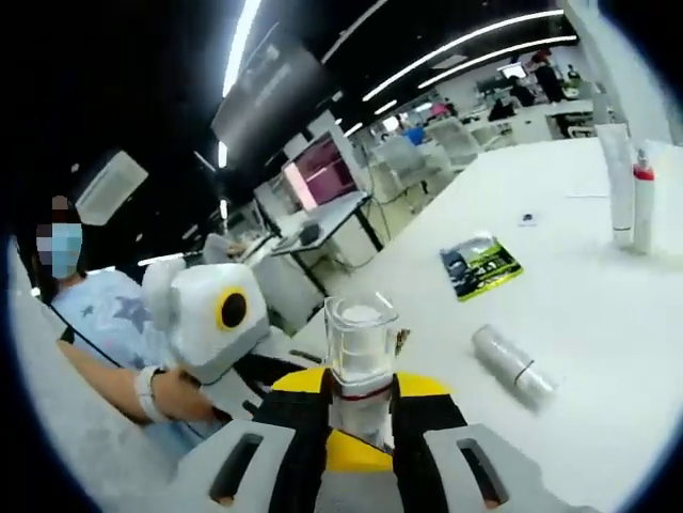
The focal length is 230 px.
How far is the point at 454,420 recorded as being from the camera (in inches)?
2.29

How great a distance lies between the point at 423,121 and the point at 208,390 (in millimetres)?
5563

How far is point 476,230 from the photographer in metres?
0.43

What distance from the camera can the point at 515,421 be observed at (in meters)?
0.14

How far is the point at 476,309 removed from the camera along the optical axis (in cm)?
28.4

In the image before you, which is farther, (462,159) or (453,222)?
(462,159)

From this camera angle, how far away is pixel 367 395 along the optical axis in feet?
0.31

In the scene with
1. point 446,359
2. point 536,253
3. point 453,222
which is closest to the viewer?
point 446,359

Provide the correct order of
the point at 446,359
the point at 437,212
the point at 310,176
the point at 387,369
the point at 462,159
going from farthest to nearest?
the point at 462,159 → the point at 310,176 → the point at 437,212 → the point at 446,359 → the point at 387,369

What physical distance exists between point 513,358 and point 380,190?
3.49 m

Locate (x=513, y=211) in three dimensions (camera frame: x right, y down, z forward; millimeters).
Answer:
(353, -126, 402)

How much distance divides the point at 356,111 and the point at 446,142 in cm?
378.8

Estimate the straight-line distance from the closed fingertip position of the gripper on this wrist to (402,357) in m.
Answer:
0.19

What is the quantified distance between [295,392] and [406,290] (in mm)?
358

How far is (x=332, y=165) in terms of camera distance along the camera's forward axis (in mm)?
661

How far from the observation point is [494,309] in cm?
26.3

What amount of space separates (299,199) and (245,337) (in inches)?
32.80

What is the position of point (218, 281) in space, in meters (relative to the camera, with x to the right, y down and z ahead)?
(-0.080, 0.008, 0.114)

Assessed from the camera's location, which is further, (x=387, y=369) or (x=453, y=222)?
(x=453, y=222)

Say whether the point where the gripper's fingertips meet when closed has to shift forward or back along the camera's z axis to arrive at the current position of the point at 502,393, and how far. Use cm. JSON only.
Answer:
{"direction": "forward", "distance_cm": 4.3}

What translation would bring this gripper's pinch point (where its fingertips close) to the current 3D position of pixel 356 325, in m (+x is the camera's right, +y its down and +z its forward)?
(-0.011, -0.033, -0.040)

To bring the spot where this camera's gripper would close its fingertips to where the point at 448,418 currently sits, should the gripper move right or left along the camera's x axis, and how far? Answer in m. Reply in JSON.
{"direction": "right", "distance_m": 0.021}

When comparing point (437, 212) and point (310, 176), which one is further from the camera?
point (310, 176)

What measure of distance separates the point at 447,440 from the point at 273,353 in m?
0.14

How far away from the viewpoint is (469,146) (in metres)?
1.50

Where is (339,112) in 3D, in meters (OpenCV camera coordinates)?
(-0.354, -3.549, 4.293)

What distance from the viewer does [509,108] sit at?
4.865ft
